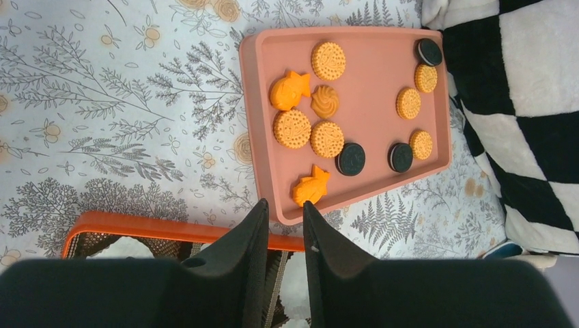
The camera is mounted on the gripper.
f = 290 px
If something struck the tray near x=379, y=47 on its right as seen in the photo, would the tray near x=379, y=47 move toward the edge or the middle of the frame?
A) the edge
B) the middle
=> B) the middle
Would a gripper entering from the right border of the photo reach the tray near x=379, y=47 sooner than one entering from the left border?
A) yes
B) no
=> A) yes
